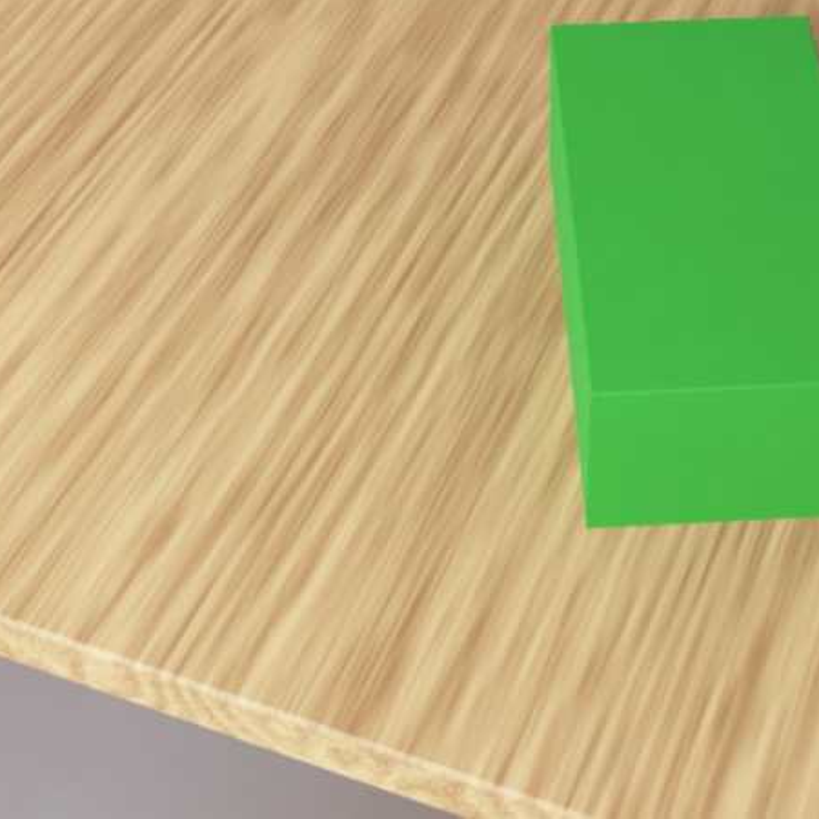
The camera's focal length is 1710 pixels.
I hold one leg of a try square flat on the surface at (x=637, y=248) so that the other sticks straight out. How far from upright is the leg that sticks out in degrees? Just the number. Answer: 0
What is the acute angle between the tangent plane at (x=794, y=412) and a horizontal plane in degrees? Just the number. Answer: 90
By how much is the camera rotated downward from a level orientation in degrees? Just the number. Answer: 49
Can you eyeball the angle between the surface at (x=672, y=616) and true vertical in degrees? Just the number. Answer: 90
